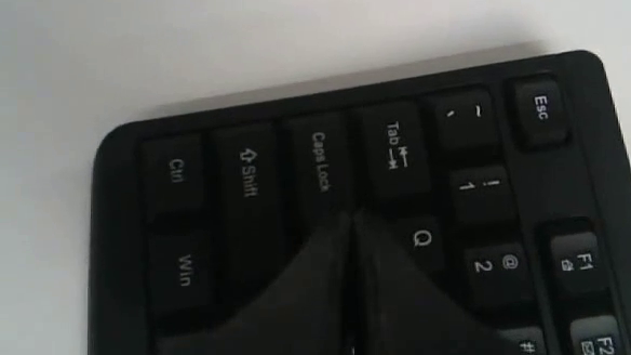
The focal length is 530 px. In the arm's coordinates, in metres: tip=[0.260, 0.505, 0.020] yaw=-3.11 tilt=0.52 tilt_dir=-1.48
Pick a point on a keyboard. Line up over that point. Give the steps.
Keyboard: at (249, 178)
Where the gripper would land: (351, 265)
Gap right in the image ≈ -0.027 m
Gap up in the image ≈ 0.023 m
Image right, in the arm's axes = (cos(yaw), sin(yaw)) = (cos(-3.11), sin(-3.11)) = (-1.000, -0.032)
Image up, in the arm's axes = (-sin(yaw), cos(yaw)) = (0.032, -1.000)
Move = gap right · image right + gap up · image up = -0.027 · (-1.000, -0.032) + 0.023 · (0.032, -1.000) = (0.028, -0.022) m
Goal = tip + move = (0.260, 0.505) + (0.028, -0.022) = (0.288, 0.483) m
Length of the move = √(0.028² + (-0.022)²) = 0.036 m
Lined up before moving (within 0.02 m)? 0.036 ≥ 0.02, so no
